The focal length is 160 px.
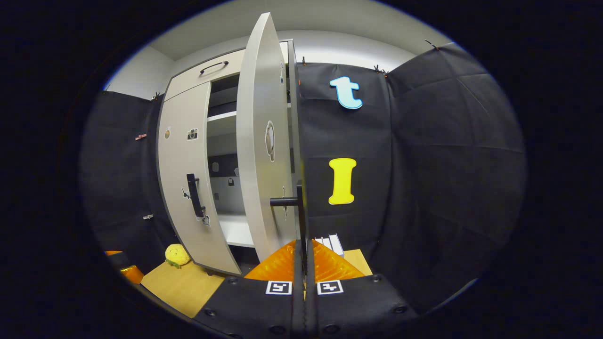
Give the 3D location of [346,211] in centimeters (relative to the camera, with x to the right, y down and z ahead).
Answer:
(21.1, 20.9, 68.0)

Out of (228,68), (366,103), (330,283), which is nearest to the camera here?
(330,283)

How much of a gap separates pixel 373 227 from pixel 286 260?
800 millimetres

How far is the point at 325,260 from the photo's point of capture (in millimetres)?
88

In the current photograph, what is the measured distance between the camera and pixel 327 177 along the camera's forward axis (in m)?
0.642

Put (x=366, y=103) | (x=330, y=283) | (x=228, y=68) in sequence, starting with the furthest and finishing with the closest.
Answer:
(x=366, y=103) > (x=228, y=68) > (x=330, y=283)

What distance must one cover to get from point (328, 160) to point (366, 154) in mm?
189

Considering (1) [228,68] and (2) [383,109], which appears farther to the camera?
(2) [383,109]

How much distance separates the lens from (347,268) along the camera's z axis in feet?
0.252

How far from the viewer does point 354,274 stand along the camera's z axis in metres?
0.069

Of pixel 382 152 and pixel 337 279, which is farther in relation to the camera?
pixel 382 152

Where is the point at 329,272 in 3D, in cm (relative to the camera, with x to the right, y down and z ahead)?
(1.7, 7.0, 7.3)

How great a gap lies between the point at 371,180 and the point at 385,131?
290mm

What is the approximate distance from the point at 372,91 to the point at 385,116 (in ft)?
0.545

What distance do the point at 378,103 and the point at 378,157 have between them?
12.46 inches

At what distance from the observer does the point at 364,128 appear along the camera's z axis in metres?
0.625

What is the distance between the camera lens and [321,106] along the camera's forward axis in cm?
58.9

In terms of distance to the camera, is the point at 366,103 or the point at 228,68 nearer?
the point at 228,68

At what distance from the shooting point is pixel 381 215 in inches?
28.09

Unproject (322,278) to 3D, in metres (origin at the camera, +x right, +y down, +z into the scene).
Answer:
(0.012, 0.070, 0.068)

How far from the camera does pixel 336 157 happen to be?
0.633 metres

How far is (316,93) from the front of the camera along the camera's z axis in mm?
576

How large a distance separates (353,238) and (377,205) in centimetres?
24.0
